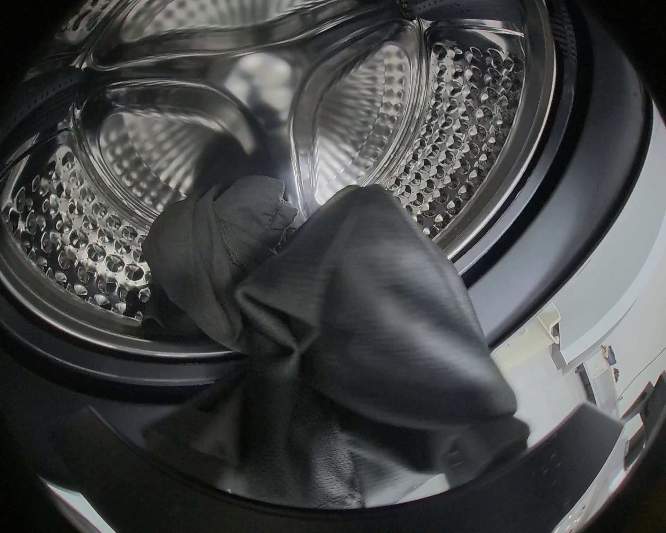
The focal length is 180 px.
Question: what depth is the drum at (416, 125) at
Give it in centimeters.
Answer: 24.6 cm.

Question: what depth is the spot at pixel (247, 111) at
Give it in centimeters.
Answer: 14.9 cm.

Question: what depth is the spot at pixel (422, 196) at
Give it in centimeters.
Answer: 26.4 cm.

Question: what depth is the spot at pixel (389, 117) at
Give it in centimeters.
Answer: 25.0 cm.

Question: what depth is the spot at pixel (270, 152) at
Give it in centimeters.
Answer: 19.3 cm.

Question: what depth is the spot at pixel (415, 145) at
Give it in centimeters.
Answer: 26.2 cm.

